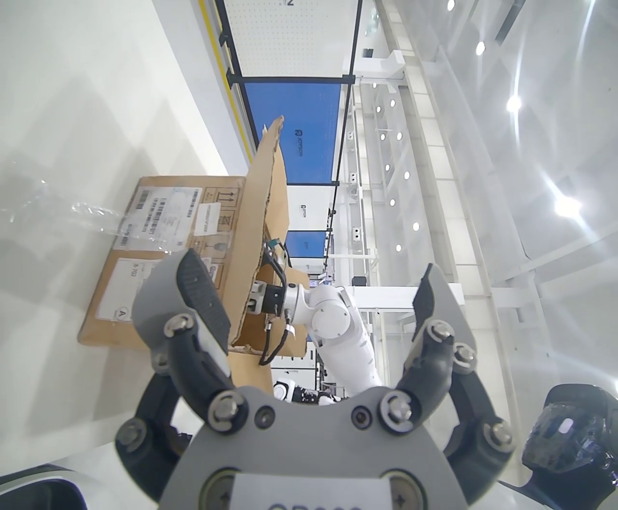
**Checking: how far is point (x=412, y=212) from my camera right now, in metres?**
Approx. 5.906 metres.

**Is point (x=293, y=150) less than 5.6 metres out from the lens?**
Yep.

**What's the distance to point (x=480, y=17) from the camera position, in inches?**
Approx. 166.6 inches.

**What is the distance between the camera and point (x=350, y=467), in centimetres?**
Approx. 5.0 centimetres.

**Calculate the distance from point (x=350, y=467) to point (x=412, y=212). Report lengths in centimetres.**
Approx. 646.5 centimetres.

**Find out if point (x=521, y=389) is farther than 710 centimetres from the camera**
Nope.

